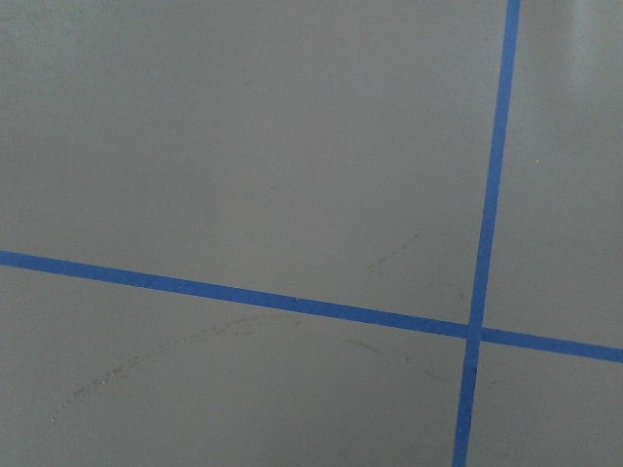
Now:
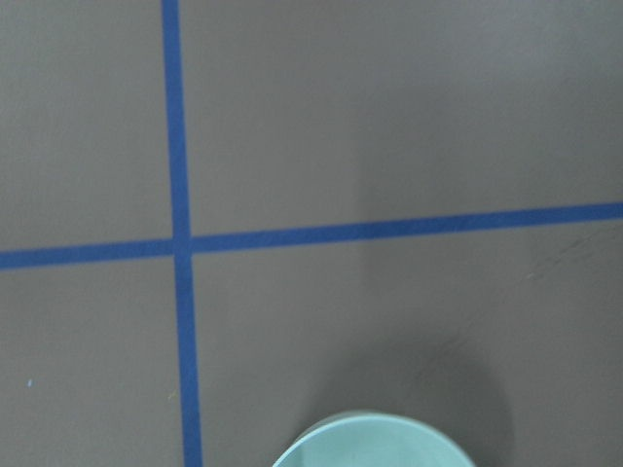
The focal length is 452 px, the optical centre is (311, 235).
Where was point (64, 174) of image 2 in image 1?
out of view
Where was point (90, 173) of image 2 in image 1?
out of view
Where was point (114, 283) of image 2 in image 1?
out of view
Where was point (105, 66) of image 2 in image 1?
out of view
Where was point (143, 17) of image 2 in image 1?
out of view
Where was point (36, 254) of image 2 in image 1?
out of view
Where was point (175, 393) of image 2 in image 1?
out of view
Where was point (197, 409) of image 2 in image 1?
out of view
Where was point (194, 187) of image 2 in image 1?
out of view
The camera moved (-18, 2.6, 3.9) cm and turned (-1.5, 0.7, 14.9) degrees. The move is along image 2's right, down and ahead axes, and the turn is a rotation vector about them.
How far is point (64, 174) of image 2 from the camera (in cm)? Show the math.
Same point in image 1: out of view, so can't triangulate
Estimated depth ≈ 28.2 cm
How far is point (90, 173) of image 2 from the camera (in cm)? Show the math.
Same point in image 1: out of view, so can't triangulate
Estimated depth ≈ 28.3 cm
